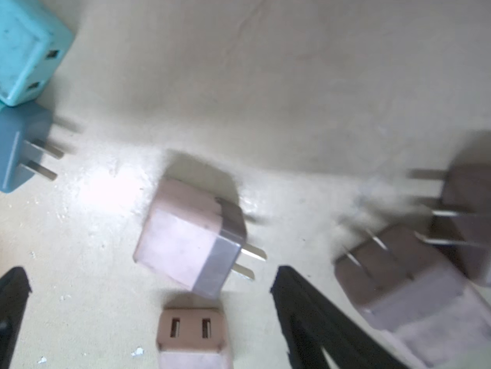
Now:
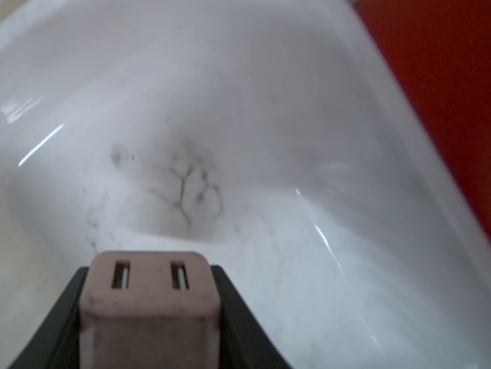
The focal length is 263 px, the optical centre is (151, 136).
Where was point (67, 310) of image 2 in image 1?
on the gripper
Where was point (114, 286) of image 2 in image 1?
on the gripper
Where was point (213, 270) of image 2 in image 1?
on the gripper
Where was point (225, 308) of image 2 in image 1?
on the gripper
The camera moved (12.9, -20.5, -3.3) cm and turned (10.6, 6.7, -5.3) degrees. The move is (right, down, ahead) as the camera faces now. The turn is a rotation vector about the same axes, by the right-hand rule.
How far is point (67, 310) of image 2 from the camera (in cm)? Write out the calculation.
Same point in image 1: it moves with the camera, so can't triangulate
Estimated depth ~ 7.3 cm
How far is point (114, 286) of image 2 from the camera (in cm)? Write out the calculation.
Same point in image 1: it moves with the camera, so can't triangulate
Estimated depth ~ 7.4 cm
